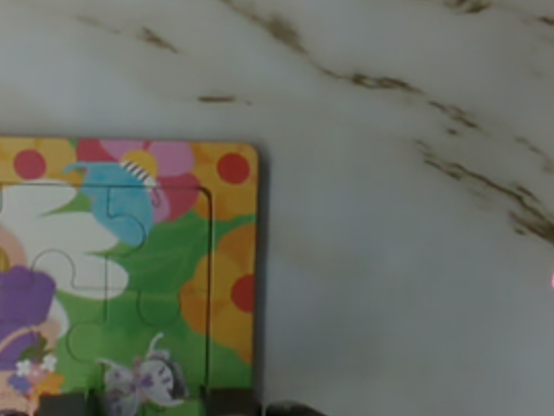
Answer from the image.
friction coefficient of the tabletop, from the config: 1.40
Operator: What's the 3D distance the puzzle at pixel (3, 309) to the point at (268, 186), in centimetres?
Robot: 8.4 centimetres
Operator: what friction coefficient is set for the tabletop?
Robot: 1.40
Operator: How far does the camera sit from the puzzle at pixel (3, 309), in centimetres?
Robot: 26.1 centimetres
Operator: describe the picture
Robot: A colourful jigsaw puzzle with flowers and a butterfly-like figure lies at the left on a pale marbled surface, with dark gripper parts at the bottom edge.
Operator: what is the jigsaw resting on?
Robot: The jigsaw is lying on a white marble-look surface with brown veins.
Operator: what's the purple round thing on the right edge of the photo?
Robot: It's pink, not purple; can't tell what it is.
